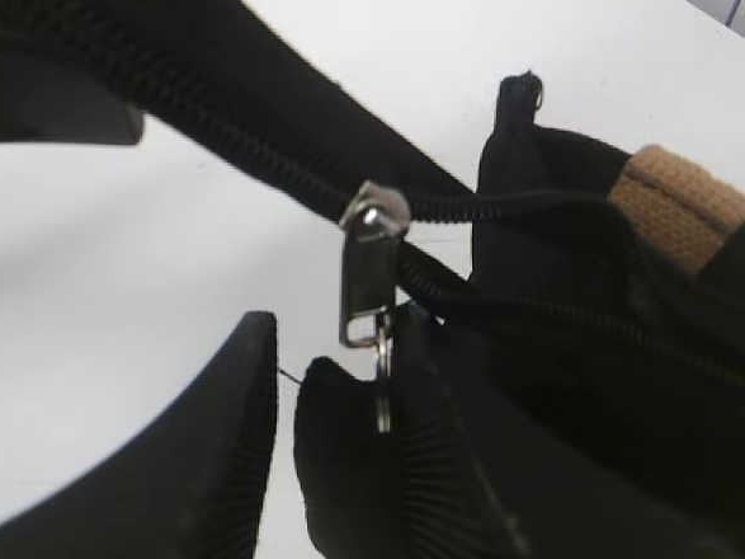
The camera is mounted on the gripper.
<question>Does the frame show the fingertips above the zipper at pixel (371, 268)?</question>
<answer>no</answer>
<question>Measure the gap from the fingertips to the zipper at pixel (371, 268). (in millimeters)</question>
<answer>23 millimeters</answer>
